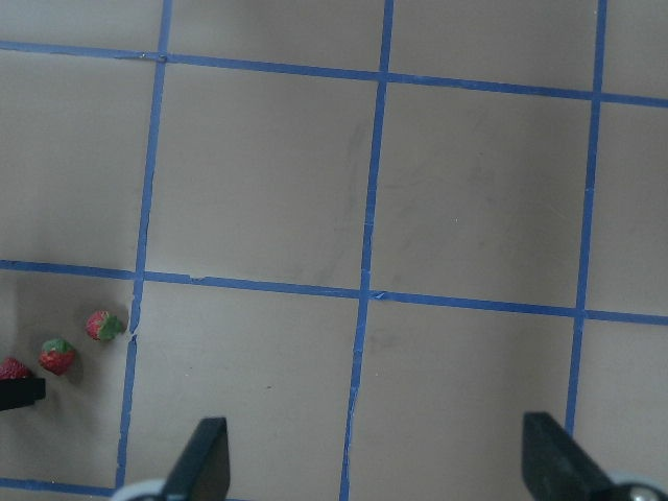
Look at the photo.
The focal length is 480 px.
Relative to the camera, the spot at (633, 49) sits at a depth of 20.8 inches.
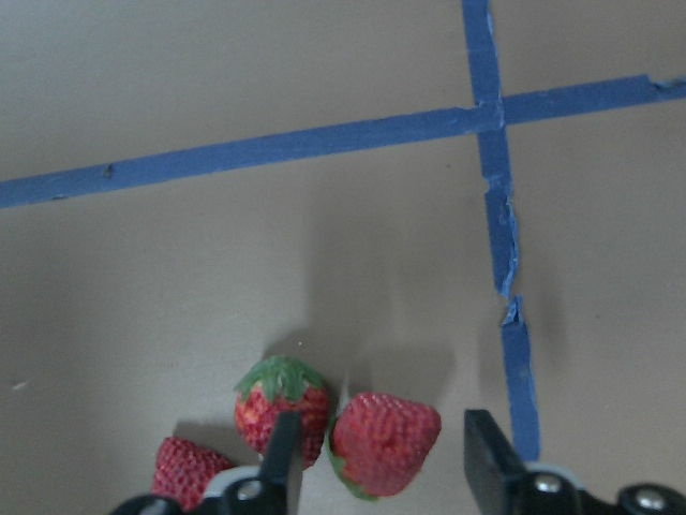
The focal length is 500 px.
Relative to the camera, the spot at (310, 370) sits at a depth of 6.6 inches.
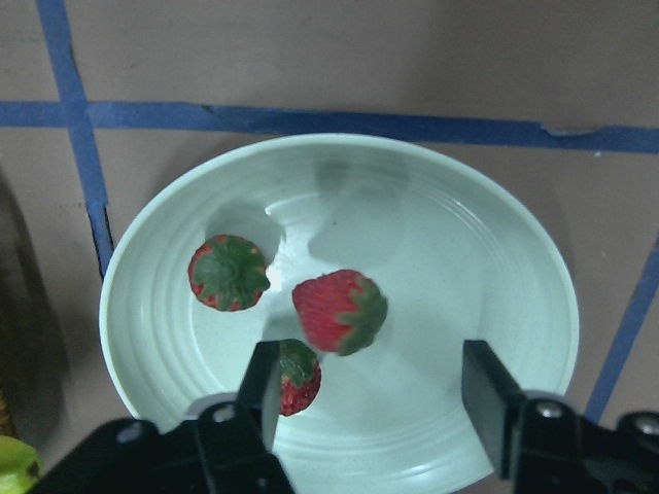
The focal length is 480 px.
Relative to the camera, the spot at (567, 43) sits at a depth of 6.4 inches.
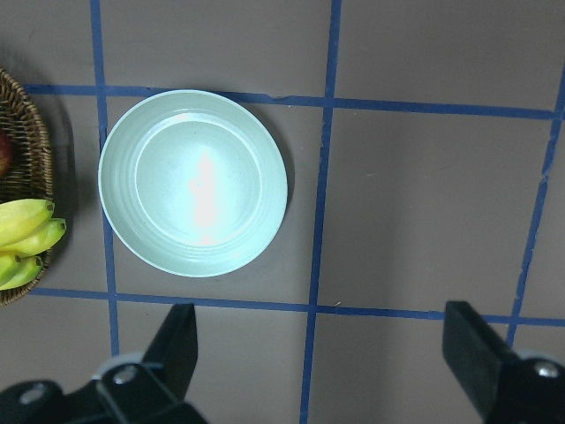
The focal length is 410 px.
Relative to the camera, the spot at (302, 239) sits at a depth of 18.4 inches.
